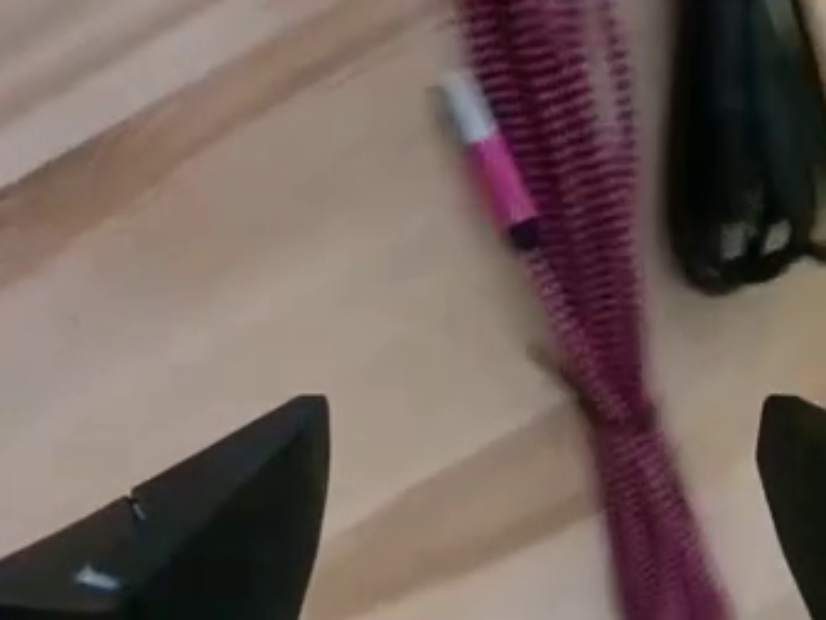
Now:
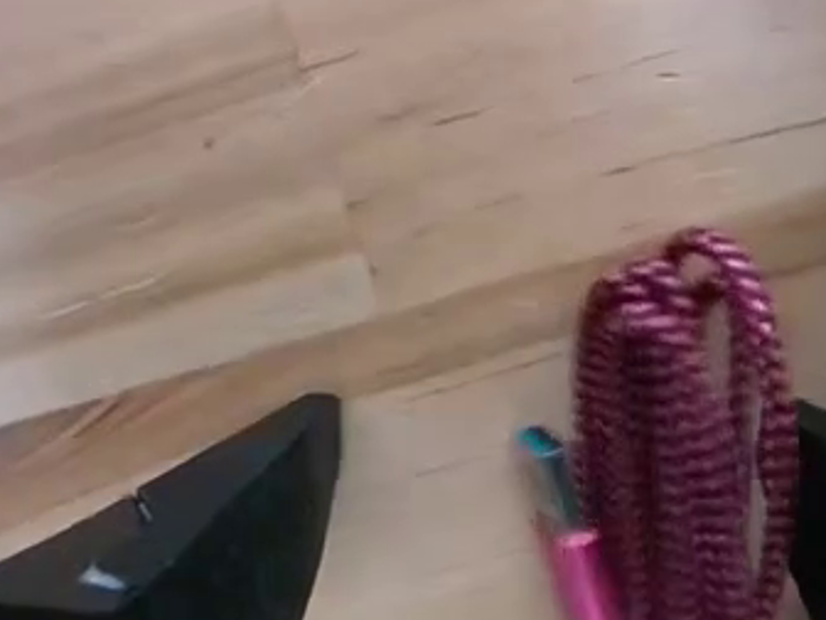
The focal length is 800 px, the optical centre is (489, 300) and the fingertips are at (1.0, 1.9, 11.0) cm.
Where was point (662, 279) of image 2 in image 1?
out of view
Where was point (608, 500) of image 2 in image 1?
[500, 114]
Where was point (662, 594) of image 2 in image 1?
[555, 182]
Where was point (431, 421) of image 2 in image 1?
[355, 97]
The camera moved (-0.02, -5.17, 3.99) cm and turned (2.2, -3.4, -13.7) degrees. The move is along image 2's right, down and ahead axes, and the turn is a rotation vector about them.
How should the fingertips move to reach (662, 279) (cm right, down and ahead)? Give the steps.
Same point in image 1: out of view, so can't triangulate
Depth ≈ 10.2 cm
Right of the camera = (x - centre x) * depth / focal length = (662 - 489) * 10.2 / 800 = 2.2 cm
Down from the camera = (y - centre y) * depth / focal length = (279 - 300) * 10.2 / 800 = -0.3 cm
From the fingertips = (right, down, depth) - fingertips = (2.2, -0.3, 10.2) - (1.0, 1.9, 11.0) = (1.2, -2.2, -0.8) cm
Between the fingers? no
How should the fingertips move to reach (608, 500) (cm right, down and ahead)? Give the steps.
Same point in image 1: (500, 114)
Lens distortion: small
Without the rotation = (500, 114) rotated by (-2.2, 3.4, 13.7) degrees = (587, 159)
Shift in y = 159 - 500 = -341 px
Pixels from centre = 159 - 300 = -141 px
Depth = (focal length * move down - pixels from centre * move ahead) / shift = (800 * (-5.17) - (-141) * 3.99) / (-341) = (-4136 - (-562.59)) / (-341) = -3573.41 / (-341) = 10.5 cm
Right of the camera = (x - centre x) * depth / focal length = (608 - 489) * 10.5 / 800 = 1.6 cm
Down from the camera = (y - centre y) * depth / focal length = (500 - 300) * 10.5 / 800 = 2.6 cm
From the fingertips = (right, down, depth) - fingertips = (1.6, 2.6, 10.5) - (1.0, 1.9, 11.0) = (0.6, 0.7, -0.5) cm
Between the fingers? yes
